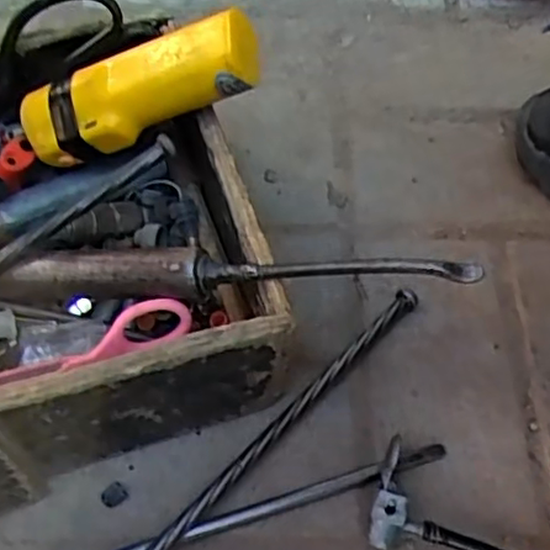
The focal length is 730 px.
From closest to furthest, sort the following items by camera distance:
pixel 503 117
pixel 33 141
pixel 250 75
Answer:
pixel 250 75, pixel 33 141, pixel 503 117

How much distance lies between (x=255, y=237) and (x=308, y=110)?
194 mm

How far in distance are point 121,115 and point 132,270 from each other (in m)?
0.084

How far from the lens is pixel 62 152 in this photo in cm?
40.1

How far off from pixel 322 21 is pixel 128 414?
1.141ft

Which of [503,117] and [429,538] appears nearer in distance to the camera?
[429,538]

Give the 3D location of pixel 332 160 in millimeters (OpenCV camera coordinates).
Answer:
(39, -78, 502)

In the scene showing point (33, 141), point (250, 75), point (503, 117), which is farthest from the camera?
point (503, 117)

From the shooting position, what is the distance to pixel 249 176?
49.8 centimetres

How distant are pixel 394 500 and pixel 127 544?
141 millimetres

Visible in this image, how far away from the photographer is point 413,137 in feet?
1.686

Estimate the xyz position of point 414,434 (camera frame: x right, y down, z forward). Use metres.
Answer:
(0.079, 0.091, 0.411)

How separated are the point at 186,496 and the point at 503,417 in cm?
18.6

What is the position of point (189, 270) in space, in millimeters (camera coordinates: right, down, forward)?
(-41, -2, 349)

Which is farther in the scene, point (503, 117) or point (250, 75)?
point (503, 117)

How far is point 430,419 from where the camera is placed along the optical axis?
1.364ft

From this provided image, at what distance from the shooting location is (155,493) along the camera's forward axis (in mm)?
390

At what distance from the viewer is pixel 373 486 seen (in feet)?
1.294

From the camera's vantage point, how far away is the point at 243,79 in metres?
0.360

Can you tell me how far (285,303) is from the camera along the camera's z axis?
342 mm

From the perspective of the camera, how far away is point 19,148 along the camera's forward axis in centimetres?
40.8

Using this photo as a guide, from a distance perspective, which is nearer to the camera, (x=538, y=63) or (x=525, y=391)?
(x=525, y=391)

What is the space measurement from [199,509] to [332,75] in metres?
0.320
